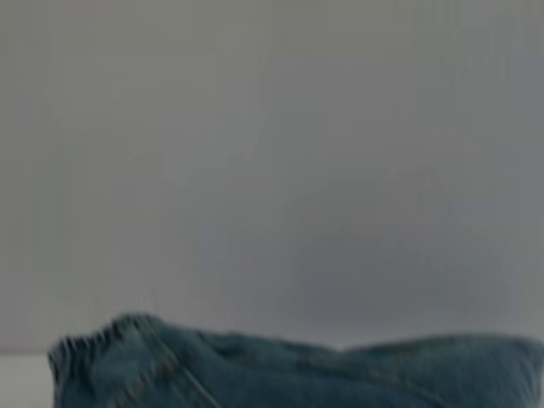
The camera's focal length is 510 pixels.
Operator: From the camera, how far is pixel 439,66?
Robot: 332 millimeters.
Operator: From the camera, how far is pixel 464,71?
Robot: 328 millimeters.
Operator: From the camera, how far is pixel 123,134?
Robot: 427 millimeters.
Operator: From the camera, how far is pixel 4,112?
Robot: 453 millimeters.
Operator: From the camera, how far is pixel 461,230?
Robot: 360 millimeters.
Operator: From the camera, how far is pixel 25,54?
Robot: 429 millimeters.
